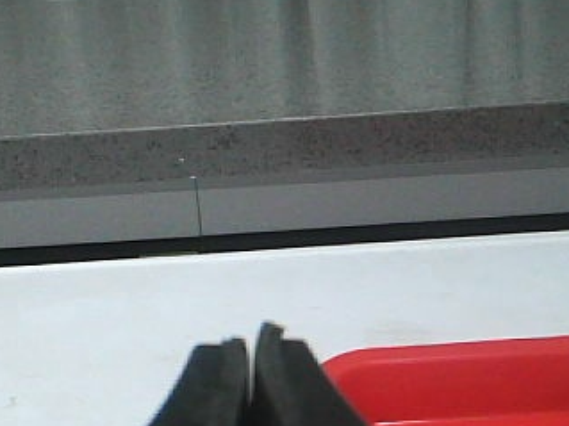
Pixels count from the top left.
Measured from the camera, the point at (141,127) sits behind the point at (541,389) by 16.6 centimeters.
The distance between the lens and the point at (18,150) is 60.5 centimeters.
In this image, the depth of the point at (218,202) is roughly 63.4 centimeters.
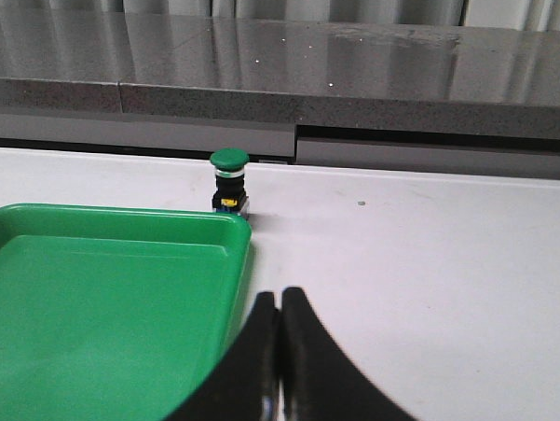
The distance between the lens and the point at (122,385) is 30.5 centimeters.
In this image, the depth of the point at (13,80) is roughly 57.7 centimeters.
